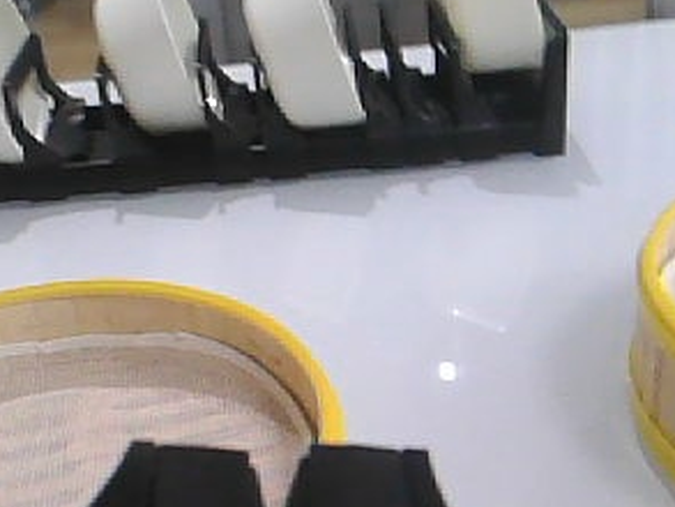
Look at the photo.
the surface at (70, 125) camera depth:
0.75 m
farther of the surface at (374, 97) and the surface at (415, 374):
The surface at (374, 97)
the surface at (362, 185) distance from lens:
0.70 m
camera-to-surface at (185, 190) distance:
0.71 m
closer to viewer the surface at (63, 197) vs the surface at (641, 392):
The surface at (641, 392)
